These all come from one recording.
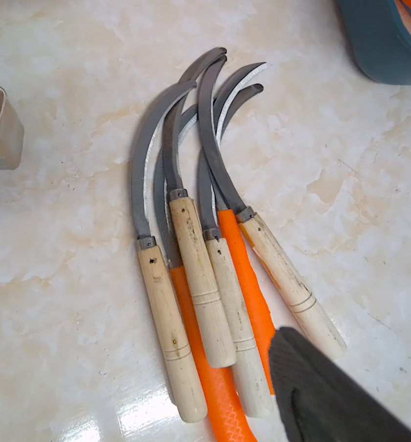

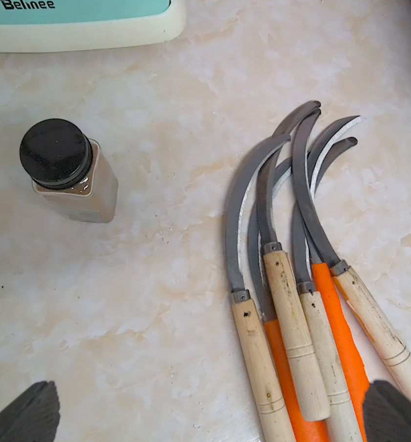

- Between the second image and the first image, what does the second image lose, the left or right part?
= right
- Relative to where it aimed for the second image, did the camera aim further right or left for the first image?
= right
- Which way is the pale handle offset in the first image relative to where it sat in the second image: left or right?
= left
